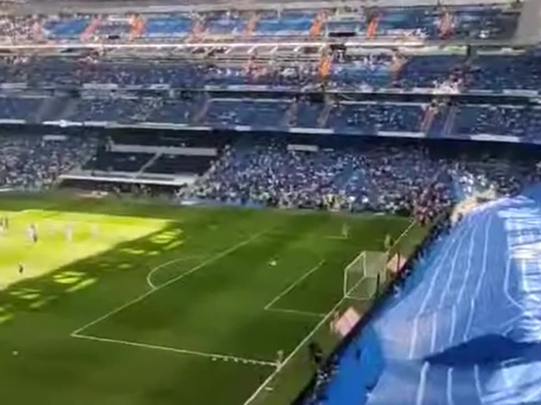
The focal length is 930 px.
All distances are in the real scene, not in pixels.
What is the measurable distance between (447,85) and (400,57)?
631 cm

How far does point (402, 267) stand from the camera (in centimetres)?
3459

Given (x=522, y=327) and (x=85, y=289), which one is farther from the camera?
(x=85, y=289)

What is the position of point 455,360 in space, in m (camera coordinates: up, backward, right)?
(-3.63, -21.23, 4.25)

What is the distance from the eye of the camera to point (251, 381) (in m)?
24.6

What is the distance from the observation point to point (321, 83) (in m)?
67.9

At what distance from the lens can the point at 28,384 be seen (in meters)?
24.3

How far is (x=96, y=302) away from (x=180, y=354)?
658 centimetres

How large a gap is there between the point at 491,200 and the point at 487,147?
14142mm

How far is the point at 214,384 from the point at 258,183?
3630cm

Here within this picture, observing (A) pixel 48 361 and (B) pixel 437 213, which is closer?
(A) pixel 48 361

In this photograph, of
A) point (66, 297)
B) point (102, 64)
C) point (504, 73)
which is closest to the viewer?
point (66, 297)

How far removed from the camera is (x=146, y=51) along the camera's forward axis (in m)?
76.9

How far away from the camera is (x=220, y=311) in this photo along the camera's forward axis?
31.5 m

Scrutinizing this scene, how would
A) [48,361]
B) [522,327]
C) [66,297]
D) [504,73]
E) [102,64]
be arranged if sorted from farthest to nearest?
[102,64]
[504,73]
[66,297]
[48,361]
[522,327]

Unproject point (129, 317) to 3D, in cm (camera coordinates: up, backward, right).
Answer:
(-380, -3060, -465)

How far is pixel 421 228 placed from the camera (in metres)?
46.8

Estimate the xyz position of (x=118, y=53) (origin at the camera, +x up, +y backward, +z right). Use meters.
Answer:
(12.43, -77.41, -12.66)

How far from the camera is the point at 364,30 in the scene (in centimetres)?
7226

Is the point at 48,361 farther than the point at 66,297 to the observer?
No

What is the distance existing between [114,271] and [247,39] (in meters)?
40.6

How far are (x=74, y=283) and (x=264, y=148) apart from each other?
32.2m

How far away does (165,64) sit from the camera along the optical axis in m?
74.6
